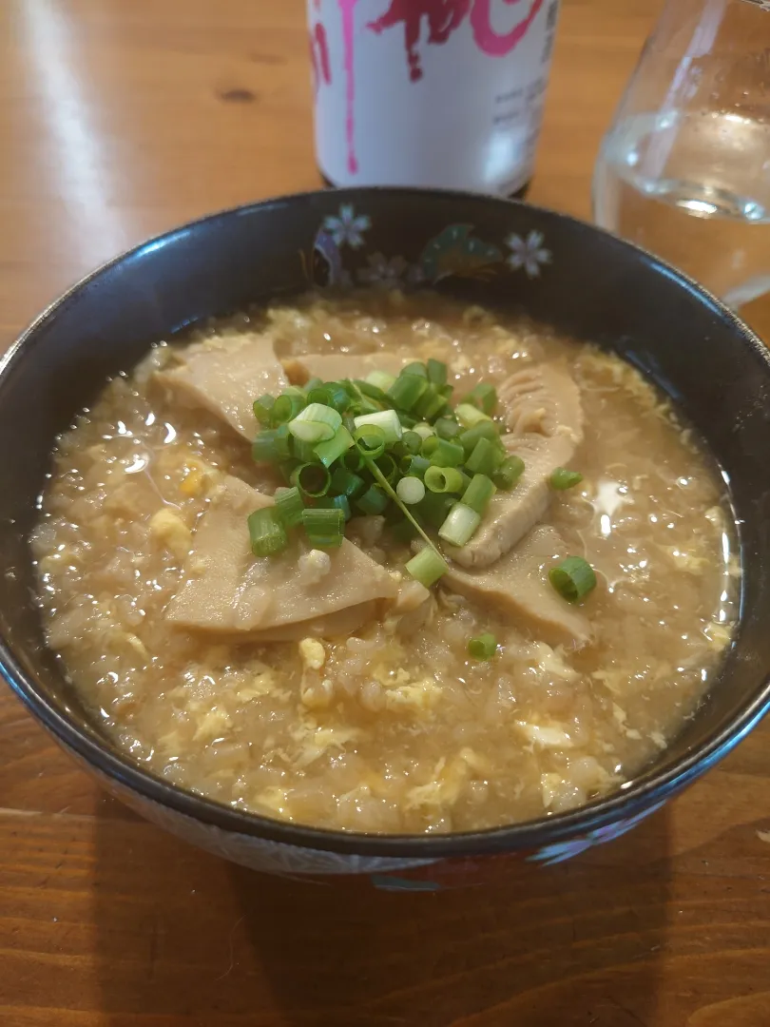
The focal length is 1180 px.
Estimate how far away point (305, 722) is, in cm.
19.8
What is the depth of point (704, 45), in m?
0.263
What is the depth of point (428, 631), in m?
0.210
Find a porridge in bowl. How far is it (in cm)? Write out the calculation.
Location: (386, 564)
Endpoints: (32, 543), (735, 590)
Size in the image = sqrt((735 - 32)^2 + (590 - 543)^2) = 705 px
Physical size ≈ 12.7 cm
Depth = focal length * physical size / size in the image = 1180 * 12.7 / 705 = 21.3 cm
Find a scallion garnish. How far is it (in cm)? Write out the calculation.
Location: (382, 457)
Endpoints: (256, 457), (569, 473)
Size in the image = sqrt((569 - 256)^2 + (473 - 457)^2) = 313 px
Physical size ≈ 5.8 cm
Depth = focal length * physical size / size in the image = 1180 * 5.8 / 313 = 21.9 cm
